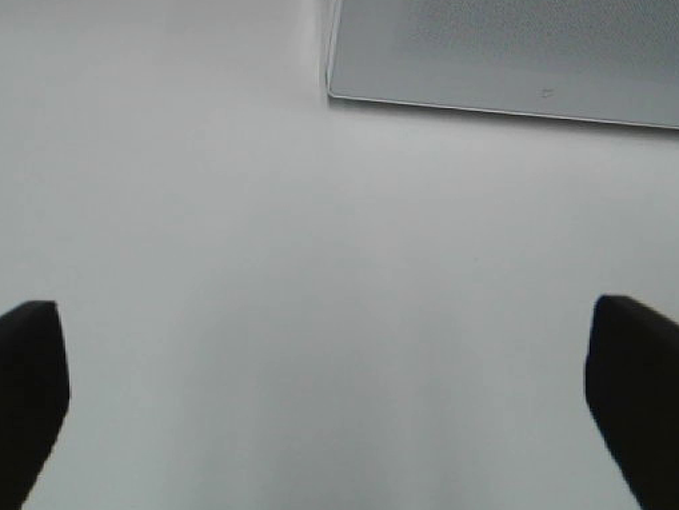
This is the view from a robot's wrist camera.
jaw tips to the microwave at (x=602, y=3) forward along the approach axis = 34 cm.
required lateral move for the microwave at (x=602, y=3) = Right.
